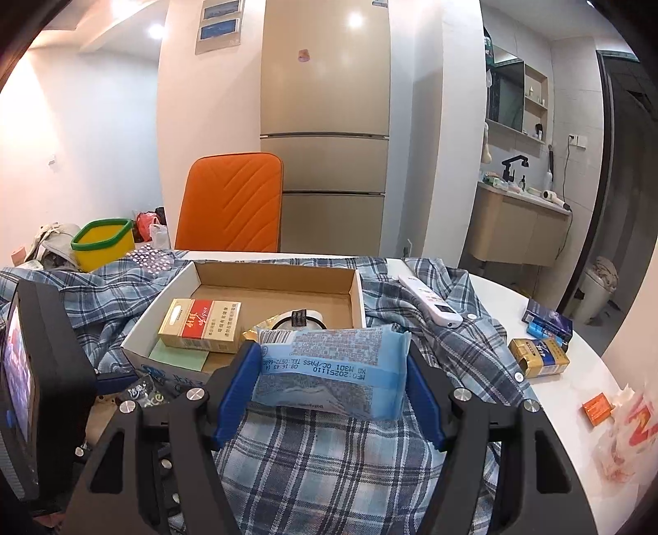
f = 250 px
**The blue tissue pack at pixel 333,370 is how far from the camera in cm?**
10.0

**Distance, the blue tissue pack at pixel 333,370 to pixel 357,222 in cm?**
102.1

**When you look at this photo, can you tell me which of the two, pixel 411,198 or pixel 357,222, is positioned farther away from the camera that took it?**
pixel 411,198

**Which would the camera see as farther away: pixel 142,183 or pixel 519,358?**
pixel 142,183

